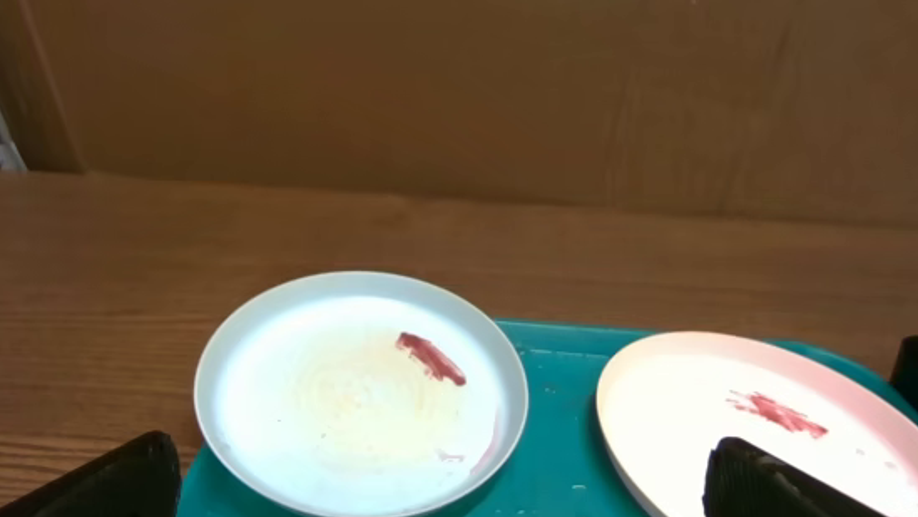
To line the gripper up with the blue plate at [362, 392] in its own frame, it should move 4.8 cm left and 13.4 cm down.
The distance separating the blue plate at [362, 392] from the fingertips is 23.4 cm.
